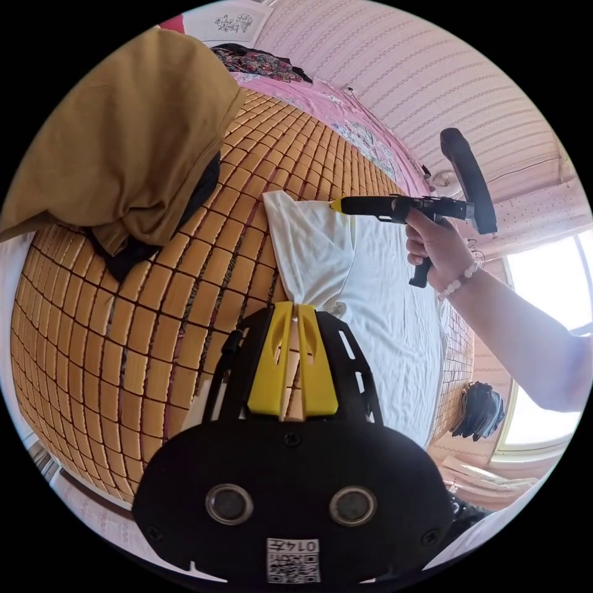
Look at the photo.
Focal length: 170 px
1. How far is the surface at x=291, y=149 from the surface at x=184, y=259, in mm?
254 mm
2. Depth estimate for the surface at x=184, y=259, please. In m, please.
0.137 m
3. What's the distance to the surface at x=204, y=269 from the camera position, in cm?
14.6 cm
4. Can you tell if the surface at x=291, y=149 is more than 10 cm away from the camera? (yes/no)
yes
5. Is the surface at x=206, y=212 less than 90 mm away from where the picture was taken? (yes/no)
no
